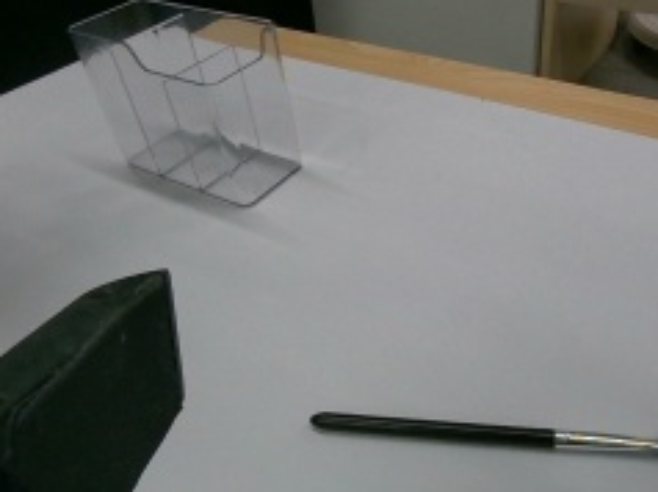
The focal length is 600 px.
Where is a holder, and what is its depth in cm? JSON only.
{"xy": [186, 98], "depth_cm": 34.5}
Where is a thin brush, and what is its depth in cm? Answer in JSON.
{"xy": [496, 432], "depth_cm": 24.7}
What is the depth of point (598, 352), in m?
0.278
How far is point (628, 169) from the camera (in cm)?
38.6
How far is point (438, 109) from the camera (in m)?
0.466
